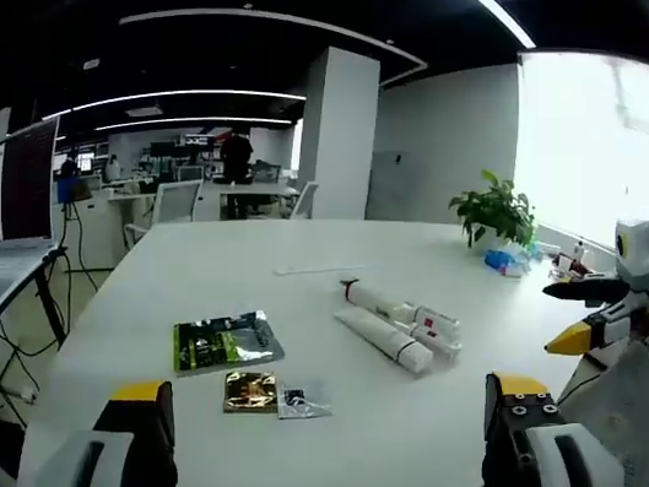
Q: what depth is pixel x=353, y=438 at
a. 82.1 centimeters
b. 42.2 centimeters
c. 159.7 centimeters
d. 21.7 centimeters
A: d. 21.7 centimeters
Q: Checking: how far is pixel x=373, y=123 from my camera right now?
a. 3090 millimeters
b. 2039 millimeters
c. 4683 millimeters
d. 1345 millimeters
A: a. 3090 millimeters
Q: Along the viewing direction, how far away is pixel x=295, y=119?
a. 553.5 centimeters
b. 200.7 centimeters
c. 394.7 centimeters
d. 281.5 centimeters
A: a. 553.5 centimeters
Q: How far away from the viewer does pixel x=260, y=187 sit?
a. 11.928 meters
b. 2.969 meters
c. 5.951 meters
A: b. 2.969 meters
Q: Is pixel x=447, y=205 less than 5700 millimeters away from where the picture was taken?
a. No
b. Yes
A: b. Yes
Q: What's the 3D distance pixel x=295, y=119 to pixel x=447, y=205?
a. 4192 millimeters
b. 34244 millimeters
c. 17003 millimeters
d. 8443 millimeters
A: a. 4192 millimeters
